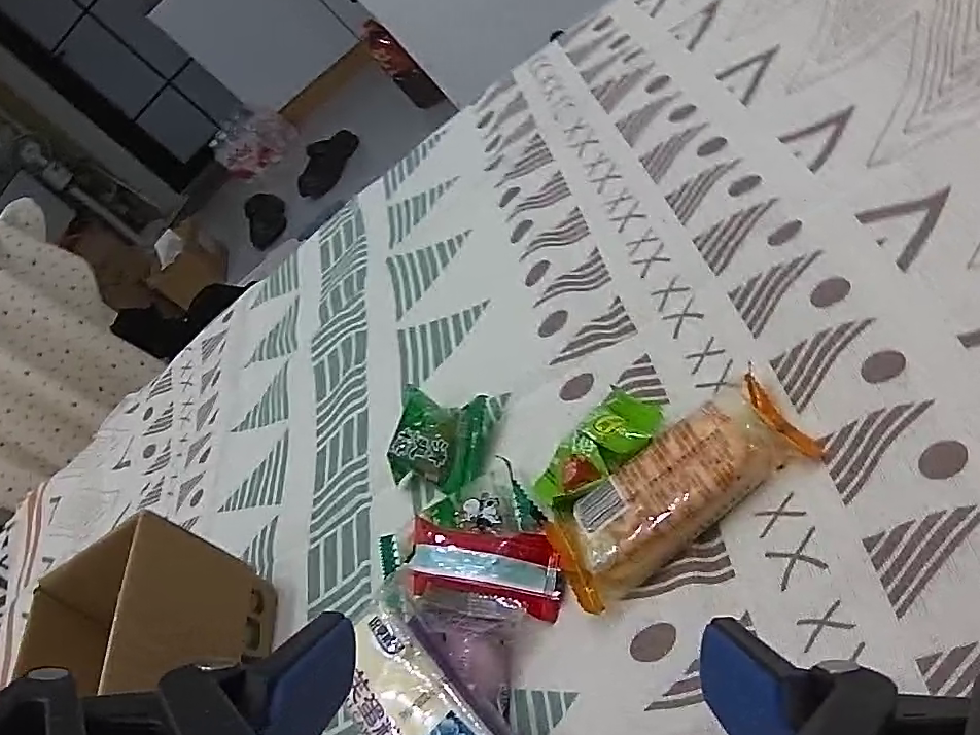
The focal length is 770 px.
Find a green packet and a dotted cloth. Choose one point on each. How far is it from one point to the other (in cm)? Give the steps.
Green packet: at (442, 445), depth ≈ 37.1 cm
Dotted cloth: at (19, 371), depth ≈ 91.3 cm
Difference in the image plane ≈ 68.1 cm
Depth difference = 91.3 - 37.1 = 54.2 cm
Distance = sqrt(difference in the image plane^2 + depth difference^2) = sqrt(68.1^2 + 54.2^2) = 87.0 cm
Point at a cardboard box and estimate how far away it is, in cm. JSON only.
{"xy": [144, 602], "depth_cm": 33.8}
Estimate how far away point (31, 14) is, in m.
2.40
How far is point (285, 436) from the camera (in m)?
0.53
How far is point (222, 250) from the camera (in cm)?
224.0
